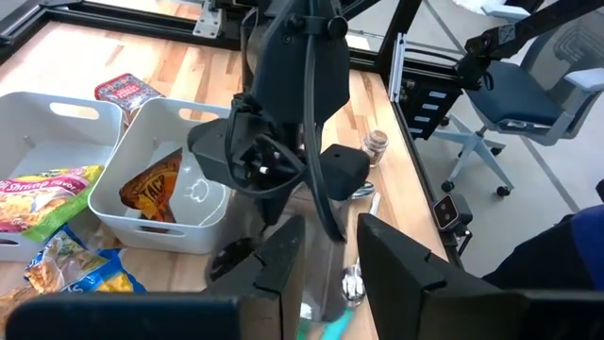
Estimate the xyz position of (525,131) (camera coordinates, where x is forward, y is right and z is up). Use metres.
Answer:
(1.502, 1.094, 0.205)

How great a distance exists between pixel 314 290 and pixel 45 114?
1.375 ft

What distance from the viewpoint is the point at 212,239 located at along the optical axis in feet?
1.14

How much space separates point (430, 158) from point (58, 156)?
6.036ft

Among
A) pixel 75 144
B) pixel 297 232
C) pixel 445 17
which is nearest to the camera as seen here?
pixel 297 232

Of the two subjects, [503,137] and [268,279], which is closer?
[268,279]

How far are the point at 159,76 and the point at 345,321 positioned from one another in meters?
0.53

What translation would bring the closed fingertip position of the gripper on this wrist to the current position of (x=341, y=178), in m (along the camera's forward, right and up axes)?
(0.140, 0.019, 0.014)

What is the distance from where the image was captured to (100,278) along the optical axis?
0.28 m

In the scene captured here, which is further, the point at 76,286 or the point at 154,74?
the point at 154,74

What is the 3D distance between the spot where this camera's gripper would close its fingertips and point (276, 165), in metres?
0.14

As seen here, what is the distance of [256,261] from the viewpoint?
0.231 feet

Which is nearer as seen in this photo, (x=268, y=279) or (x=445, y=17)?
(x=268, y=279)

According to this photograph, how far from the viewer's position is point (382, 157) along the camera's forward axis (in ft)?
1.84

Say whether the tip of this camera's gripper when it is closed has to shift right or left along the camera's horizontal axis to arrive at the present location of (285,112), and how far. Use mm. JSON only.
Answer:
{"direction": "left", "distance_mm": 23}

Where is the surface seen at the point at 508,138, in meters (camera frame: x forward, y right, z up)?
(2.186, 1.467, 0.251)

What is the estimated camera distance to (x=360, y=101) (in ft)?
2.18

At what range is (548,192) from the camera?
1901mm

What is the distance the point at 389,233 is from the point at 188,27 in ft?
2.46

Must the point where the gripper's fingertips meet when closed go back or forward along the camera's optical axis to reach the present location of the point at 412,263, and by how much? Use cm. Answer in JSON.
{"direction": "back", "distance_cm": 4.1}

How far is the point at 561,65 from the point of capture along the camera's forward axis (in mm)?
1561

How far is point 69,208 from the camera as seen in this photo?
0.30m

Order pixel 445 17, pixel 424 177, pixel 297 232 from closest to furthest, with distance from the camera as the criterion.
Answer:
pixel 297 232 < pixel 424 177 < pixel 445 17

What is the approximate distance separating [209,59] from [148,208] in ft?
1.38

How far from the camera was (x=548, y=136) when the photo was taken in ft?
4.80

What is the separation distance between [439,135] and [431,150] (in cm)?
11.4

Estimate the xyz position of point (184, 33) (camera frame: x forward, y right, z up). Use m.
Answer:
(0.659, -0.261, 0.303)
